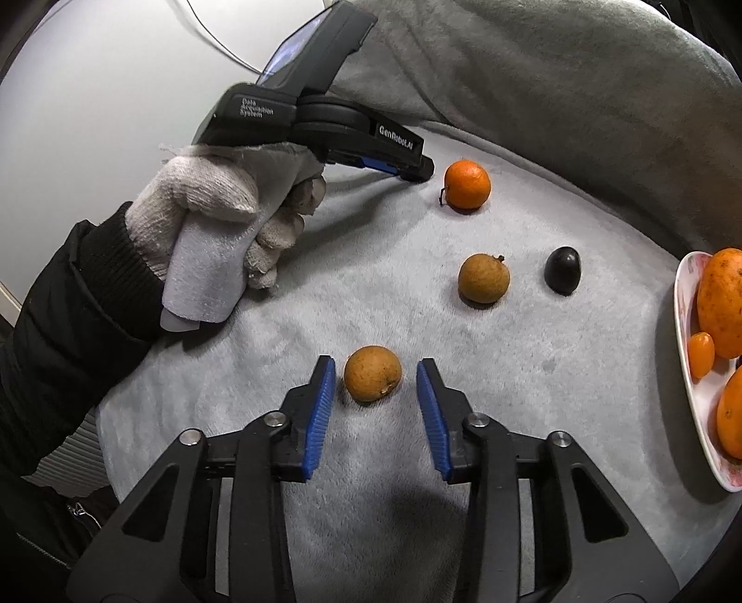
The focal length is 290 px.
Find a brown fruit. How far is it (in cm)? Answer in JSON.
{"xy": [372, 367], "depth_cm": 11.8}
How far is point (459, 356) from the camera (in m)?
0.14
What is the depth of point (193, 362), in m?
0.15
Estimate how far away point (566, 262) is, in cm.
13.5
